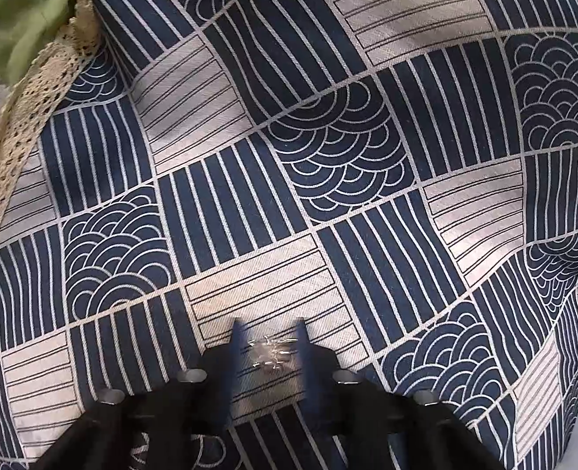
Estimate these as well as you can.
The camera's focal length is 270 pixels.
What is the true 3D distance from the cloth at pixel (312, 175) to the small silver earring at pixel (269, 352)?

Looks like 4 inches.

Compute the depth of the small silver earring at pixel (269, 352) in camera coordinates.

It's about 4 inches away.

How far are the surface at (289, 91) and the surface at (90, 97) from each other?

Approximately 5 inches.

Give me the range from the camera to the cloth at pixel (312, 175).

Its depth is about 6 inches.

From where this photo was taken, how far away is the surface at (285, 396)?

4 inches from the camera.

